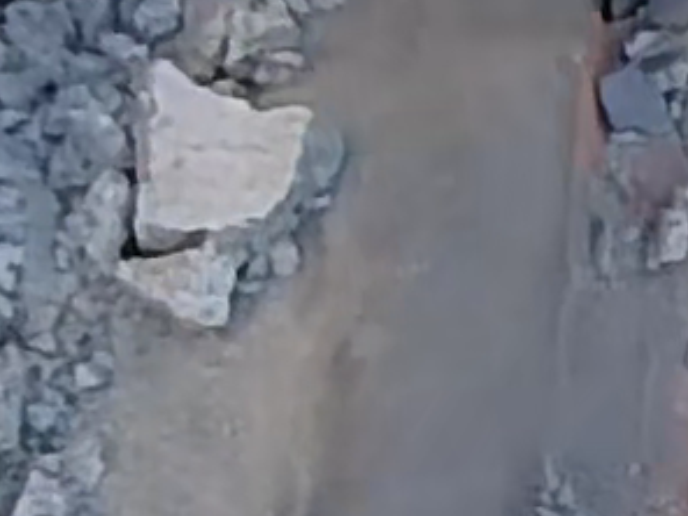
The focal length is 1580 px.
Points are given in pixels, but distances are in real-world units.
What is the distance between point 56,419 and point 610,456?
0.15 metres

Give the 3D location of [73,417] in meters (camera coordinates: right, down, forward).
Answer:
(-0.067, 0.040, 0.393)

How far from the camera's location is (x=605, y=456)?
421mm

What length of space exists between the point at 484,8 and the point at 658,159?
75 millimetres

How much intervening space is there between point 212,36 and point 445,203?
95 millimetres

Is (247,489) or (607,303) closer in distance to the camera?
(247,489)

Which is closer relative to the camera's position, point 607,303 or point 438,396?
point 438,396

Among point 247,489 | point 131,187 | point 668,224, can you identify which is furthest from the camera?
point 668,224

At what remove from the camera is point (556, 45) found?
1.432 feet

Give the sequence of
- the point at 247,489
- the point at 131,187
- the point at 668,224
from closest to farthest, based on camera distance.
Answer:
the point at 247,489 → the point at 131,187 → the point at 668,224

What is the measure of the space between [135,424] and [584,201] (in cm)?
15.0

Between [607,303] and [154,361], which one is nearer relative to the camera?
[154,361]

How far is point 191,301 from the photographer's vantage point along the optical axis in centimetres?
39.6

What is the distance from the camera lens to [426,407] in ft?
1.23

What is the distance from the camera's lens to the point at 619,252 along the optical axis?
45.5cm

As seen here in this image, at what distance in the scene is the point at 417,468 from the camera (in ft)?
1.20

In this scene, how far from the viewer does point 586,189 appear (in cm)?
45.9

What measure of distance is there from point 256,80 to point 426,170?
7.3cm

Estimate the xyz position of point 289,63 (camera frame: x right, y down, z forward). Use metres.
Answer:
(-0.015, -0.055, 0.455)

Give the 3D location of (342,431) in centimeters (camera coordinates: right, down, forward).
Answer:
(0.0, 4.0, 36.7)

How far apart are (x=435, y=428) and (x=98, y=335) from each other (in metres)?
0.09

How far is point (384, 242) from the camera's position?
0.40 metres

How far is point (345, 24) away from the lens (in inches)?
18.63
